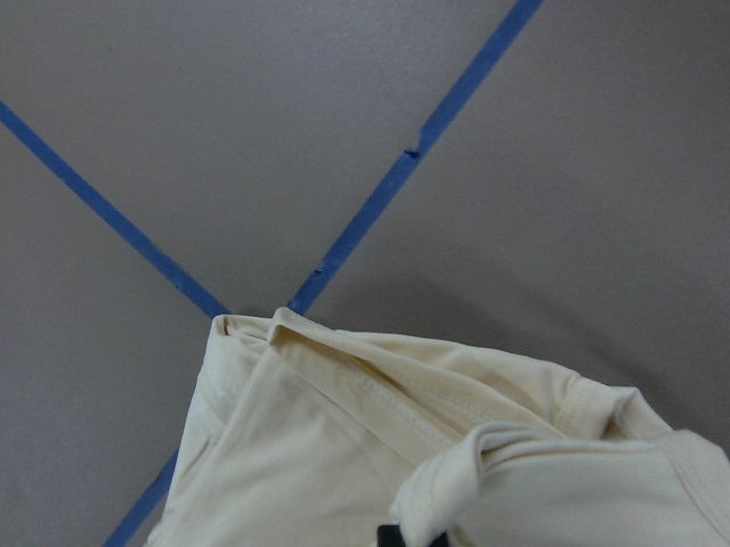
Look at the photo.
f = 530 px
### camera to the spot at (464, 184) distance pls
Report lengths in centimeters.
24.7 centimetres.

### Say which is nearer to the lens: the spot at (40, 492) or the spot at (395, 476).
The spot at (395, 476).

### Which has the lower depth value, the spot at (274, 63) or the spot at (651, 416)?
The spot at (651, 416).

